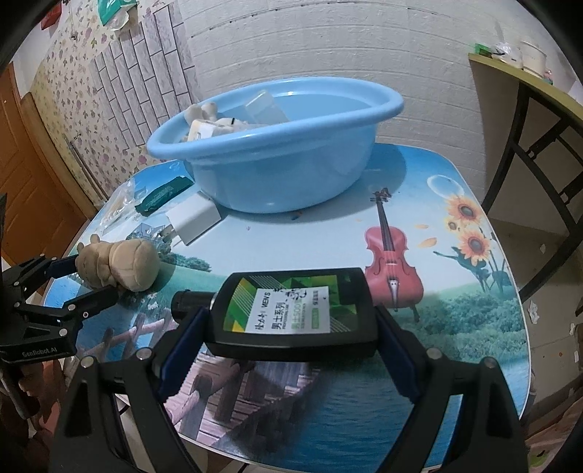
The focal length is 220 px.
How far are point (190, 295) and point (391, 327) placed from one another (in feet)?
0.384

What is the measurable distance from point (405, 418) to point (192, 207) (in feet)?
0.764

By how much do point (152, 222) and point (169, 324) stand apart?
14.9 centimetres

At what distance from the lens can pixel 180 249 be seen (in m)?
0.197

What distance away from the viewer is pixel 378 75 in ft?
1.559

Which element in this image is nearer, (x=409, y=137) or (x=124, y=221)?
(x=124, y=221)

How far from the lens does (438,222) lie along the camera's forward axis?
172 millimetres

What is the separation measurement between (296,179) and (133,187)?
0.274 meters

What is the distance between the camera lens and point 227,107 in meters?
0.266

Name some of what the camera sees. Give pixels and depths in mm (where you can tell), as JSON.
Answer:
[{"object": "wooden door", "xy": [22, 174]}, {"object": "blue basin", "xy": [277, 174], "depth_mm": 151}]

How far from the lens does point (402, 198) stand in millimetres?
199

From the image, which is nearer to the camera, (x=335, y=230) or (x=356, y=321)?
(x=356, y=321)

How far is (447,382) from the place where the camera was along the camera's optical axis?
50 millimetres

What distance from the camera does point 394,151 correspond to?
0.860ft

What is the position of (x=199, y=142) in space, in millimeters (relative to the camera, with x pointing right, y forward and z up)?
(-52, 113, 60)

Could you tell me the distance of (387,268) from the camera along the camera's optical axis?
0.152 meters

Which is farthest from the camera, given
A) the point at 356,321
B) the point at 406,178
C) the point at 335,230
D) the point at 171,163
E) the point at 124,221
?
the point at 171,163

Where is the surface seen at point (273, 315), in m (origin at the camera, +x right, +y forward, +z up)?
(-0.008, 0.108, -0.035)
